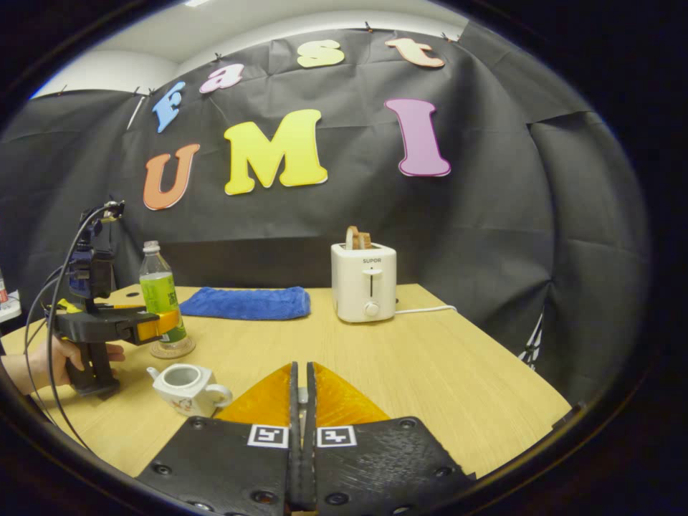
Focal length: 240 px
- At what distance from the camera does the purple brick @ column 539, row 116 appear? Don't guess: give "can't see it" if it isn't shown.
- can't see it
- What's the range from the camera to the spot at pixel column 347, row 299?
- 0.454 meters
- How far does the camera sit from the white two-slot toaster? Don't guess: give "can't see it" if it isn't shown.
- 0.440 meters
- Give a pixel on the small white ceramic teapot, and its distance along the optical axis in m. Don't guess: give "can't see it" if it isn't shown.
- column 188, row 387, 0.145 meters
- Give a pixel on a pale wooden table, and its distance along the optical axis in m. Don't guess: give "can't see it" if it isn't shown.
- column 454, row 373, 0.257 meters
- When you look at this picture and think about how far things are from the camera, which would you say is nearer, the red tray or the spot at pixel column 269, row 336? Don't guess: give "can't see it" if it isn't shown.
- can't see it
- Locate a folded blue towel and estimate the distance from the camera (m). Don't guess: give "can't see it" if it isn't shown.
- column 246, row 303, 0.523 meters
